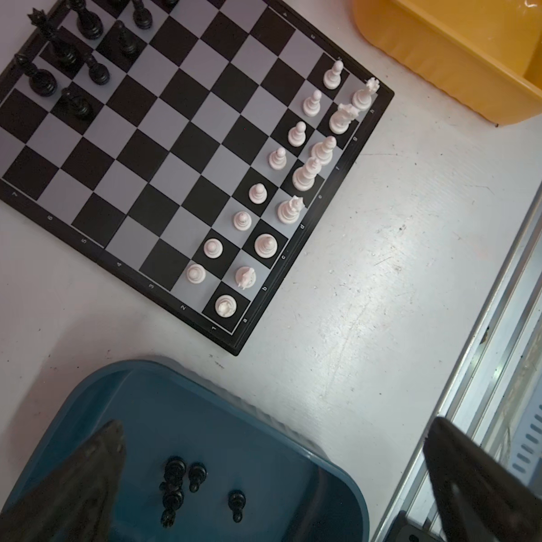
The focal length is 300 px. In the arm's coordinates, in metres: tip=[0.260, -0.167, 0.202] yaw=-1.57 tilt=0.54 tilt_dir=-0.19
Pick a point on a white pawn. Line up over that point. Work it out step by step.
White pawn: pixel (332, 76)
Going straight down, the gripper lands at: (246, 340)
Error right in the picture: about 0.078 m
Error up in the picture: about 0.226 m
Picture right, in the arm's axes = (cos(yaw), sin(yaw)) = (cos(-1.57), sin(-1.57)) = (0.001, -1.000)
Picture up, in the arm's axes = (-sin(yaw), cos(yaw)) = (1.000, 0.001)
Move = error right * picture right + error up * picture up = 0.078 * (0.001, -1.000) + 0.226 * (1.000, 0.001) = (0.226, -0.078) m
New position = tip + move = (0.260, -0.167) + (0.226, -0.078) = (0.486, -0.245) m
Length of the move = sqrt(0.226^2 + (-0.078)^2) = 0.239 m
Already lined up (within 0.02 m)? 0.239 >= 0.02, so no
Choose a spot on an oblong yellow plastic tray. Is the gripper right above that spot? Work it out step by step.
Oblong yellow plastic tray: pixel (519, 57)
Going straight down, the gripper lands at: (246, 340)
Error right in the picture: about 0.300 m
Error up in the picture: about 0.280 m
Picture right, in the arm's axes = (cos(yaw), sin(yaw)) = (cos(-1.57), sin(-1.57)) = (0.001, -1.000)
Picture up, in the arm's axes = (-sin(yaw), cos(yaw)) = (1.000, 0.001)
Move = error right * picture right + error up * picture up = 0.300 * (0.001, -1.000) + 0.280 * (1.000, 0.001) = (0.280, -0.300) m
New position = tip + move = (0.260, -0.167) + (0.280, -0.300) = (0.540, -0.467) m
Length of the move = sqrt(0.280^2 + (-0.300)^2) = 0.410 m
Lined up (within 0.02 m)? 0.410 >= 0.02, so no
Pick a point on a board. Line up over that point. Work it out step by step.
Board: pixel (136, 179)
Going straight down, the gripper lands at: (246, 340)
Error right in the picture: about -0.095 m
Error up in the picture: about 0.132 m
Picture right, in the arm's axes = (cos(yaw), sin(yaw)) = (cos(-1.57), sin(-1.57)) = (0.001, -1.000)
Picture up, in the arm's axes = (-sin(yaw), cos(yaw)) = (1.000, 0.001)
Move = error right * picture right + error up * picture up = -0.095 * (0.001, -1.000) + 0.132 * (1.000, 0.001) = (0.132, 0.095) m
New position = tip + move = (0.260, -0.167) + (0.132, 0.095) = (0.392, -0.072) m
Length of the move = sqrt(0.132^2 + 0.095^2) = 0.163 m
Already lined up (within 0.02 m)? 0.163 >= 0.02, so no
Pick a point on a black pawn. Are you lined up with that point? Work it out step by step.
Black pawn: pixel (43, 83)
Going straight down, the gripper lands at: (246, 340)
Error right in the picture: about -0.165 m
Error up in the picture: about 0.199 m
Picture right, in the arm's axes = (cos(yaw), sin(yaw)) = (cos(-1.57), sin(-1.57)) = (0.001, -1.000)
Picture up, in the arm's axes = (-sin(yaw), cos(yaw)) = (1.000, 0.001)
Move = error right * picture right + error up * picture up = -0.165 * (0.001, -1.000) + 0.199 * (1.000, 0.001) = (0.199, 0.165) m
New position = tip + move = (0.260, -0.167) + (0.199, 0.165) = (0.459, -0.002) m
Length of the move = sqrt(0.199^2 + 0.165^2) = 0.259 m
Lined up (within 0.02 m)? 0.259 >= 0.02, so no
